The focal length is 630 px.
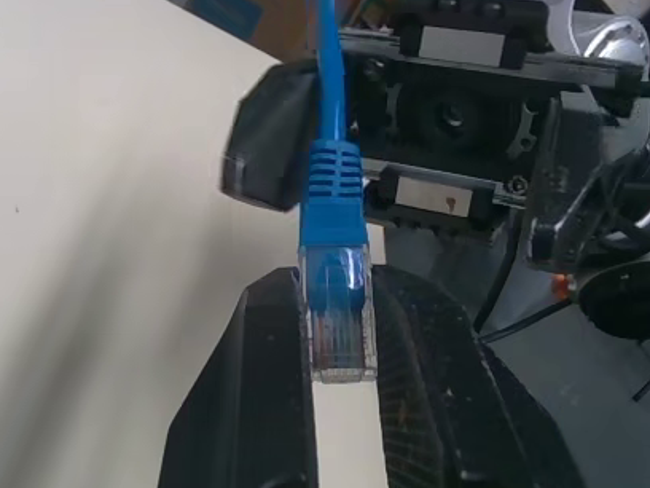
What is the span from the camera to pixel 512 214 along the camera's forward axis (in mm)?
172

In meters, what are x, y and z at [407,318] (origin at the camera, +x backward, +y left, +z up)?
(-0.081, -0.010, -0.009)

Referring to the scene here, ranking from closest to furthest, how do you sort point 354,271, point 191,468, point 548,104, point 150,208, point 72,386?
1. point 191,468
2. point 354,271
3. point 548,104
4. point 72,386
5. point 150,208

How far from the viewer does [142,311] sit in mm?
246

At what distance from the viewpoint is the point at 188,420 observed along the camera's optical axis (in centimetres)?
6.6

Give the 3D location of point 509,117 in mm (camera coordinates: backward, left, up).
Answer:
(-154, -44, 31)

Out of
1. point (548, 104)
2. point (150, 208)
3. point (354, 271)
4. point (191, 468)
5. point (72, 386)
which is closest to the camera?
point (191, 468)

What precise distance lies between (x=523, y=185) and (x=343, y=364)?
0.085 metres

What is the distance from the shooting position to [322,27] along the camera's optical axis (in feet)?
0.447

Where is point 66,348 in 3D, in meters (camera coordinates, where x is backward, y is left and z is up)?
(-0.214, 0.090, -0.036)

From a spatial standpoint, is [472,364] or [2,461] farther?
[2,461]

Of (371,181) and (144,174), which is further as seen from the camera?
(144,174)

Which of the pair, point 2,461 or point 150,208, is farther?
point 150,208

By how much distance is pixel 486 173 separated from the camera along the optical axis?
158mm

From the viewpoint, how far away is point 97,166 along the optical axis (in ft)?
0.982

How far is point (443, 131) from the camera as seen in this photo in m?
0.159

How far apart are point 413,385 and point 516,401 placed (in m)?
0.011

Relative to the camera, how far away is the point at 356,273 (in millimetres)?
98

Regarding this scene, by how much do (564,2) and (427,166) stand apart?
5.0cm

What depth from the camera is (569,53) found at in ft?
0.521

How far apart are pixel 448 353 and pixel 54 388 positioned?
0.546 ft

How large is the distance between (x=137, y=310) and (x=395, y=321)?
18.4 cm
